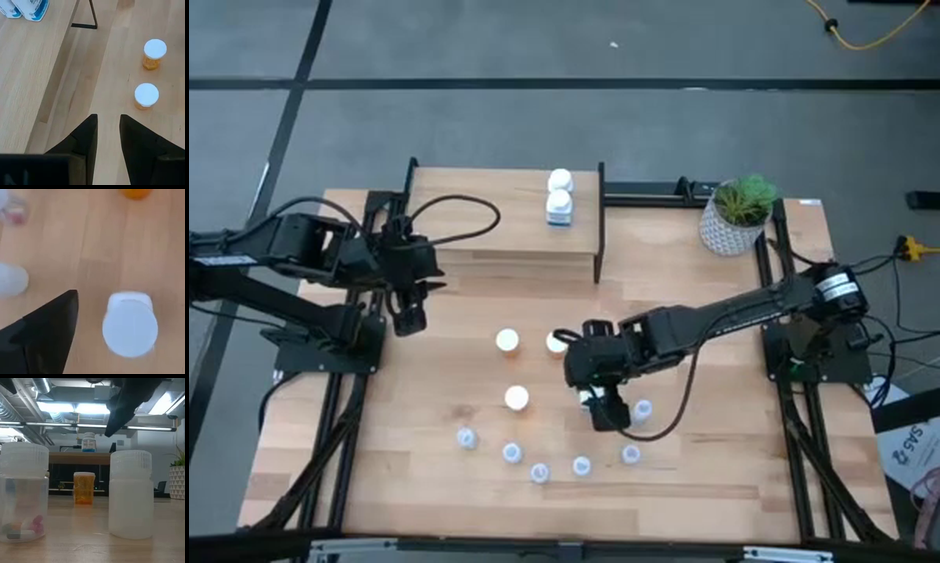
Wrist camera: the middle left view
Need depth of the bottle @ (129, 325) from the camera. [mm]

About 151mm.

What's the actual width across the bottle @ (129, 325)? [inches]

1.5in, roughly.

